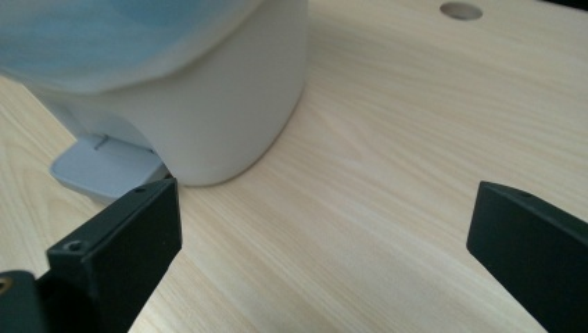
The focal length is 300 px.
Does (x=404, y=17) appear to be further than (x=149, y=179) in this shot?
Yes

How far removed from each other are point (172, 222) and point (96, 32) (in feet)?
0.270

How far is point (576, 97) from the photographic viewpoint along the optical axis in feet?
0.871

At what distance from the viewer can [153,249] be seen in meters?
0.072

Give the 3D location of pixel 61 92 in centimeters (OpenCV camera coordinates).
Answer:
(-10.8, -3.5, 14.0)

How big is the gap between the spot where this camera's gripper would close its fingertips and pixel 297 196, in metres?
0.098

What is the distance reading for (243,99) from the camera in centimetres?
17.9

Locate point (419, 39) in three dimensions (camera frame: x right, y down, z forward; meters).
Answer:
(0.139, -0.139, 0.330)

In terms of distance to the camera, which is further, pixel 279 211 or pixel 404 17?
pixel 404 17

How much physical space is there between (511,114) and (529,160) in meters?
0.051

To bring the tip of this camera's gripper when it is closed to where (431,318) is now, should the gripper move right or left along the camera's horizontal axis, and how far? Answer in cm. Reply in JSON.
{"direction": "right", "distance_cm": 6.6}

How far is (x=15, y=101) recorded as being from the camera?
27.3cm

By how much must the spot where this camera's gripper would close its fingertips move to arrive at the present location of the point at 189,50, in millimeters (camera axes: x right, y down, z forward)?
(-53, -55, 14)

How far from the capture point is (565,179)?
8.35 inches

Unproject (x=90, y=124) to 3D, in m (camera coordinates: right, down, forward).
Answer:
(-0.126, -0.026, 0.187)

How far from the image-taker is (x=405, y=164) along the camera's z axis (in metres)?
0.224

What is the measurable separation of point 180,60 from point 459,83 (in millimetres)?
257

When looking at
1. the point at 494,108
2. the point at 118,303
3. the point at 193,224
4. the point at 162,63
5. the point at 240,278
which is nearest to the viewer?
the point at 118,303

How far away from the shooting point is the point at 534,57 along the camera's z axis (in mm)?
305

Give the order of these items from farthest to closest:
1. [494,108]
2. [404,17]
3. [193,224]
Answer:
[404,17], [494,108], [193,224]

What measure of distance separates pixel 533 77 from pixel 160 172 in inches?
13.36

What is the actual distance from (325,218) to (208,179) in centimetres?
8.3

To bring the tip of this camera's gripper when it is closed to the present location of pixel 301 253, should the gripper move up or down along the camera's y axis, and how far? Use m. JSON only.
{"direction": "down", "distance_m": 0.047}

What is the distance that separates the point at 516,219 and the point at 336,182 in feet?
0.476

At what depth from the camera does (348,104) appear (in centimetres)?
26.6

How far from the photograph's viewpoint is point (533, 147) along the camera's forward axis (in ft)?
0.757

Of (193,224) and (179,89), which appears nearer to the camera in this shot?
(179,89)
